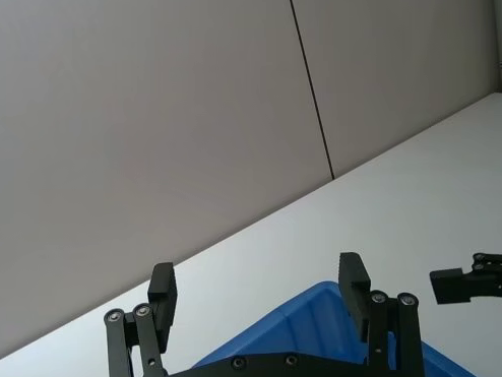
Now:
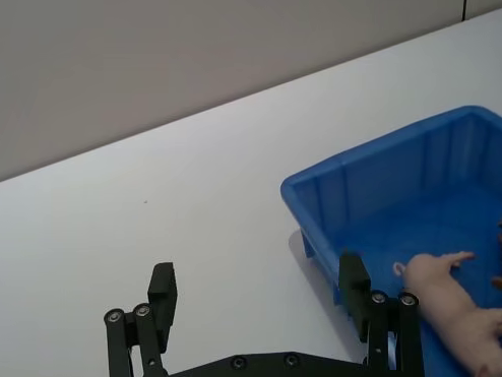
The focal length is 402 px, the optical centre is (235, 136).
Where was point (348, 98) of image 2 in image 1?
[236, 274]
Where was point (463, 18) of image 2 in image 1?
[333, 177]
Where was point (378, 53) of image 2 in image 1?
[263, 221]
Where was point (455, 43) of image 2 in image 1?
[328, 202]
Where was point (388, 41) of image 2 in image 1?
[272, 207]
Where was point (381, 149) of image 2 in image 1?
[245, 346]
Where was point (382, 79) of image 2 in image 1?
[267, 249]
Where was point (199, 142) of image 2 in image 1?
[86, 352]
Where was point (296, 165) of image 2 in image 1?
[184, 364]
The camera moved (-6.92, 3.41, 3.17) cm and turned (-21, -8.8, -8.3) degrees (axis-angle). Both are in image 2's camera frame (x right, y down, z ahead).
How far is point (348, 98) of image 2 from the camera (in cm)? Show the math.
In image 1: (236, 274)
Lens distortion: small
Corrected for the turn = (236, 274) rotated by (21, 8.8, 8.3) degrees = (288, 126)
Shift in x = 288 - 348 = -60 px
Pixels from centre = 288 - 235 = 53 px
Depth = (focal length * move right - pixels from centre * move ahead) / shift = (402 * (-6.92) - 53 * 3.17) / (-60) = (-2781.84 - 168.01) / (-60) = -2949.85 / (-60) = 49.2 cm
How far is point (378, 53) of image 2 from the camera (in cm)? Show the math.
In image 1: (263, 221)
Lens distortion: small
Corrected for the turn = (263, 221) rotated by (21, 8.8, 8.3) degrees = (324, 80)
Shift in x = 324 - 378 = -54 px
Pixels from centre = 324 - 235 = 89 px
Depth = (focal length * move right - pixels from centre * move ahead) / shift = (402 * (-6.92) - 89 * 3.17) / (-54) = (-2781.84 - 282.13) / (-54) = -3063.97 / (-54) = 56.7 cm
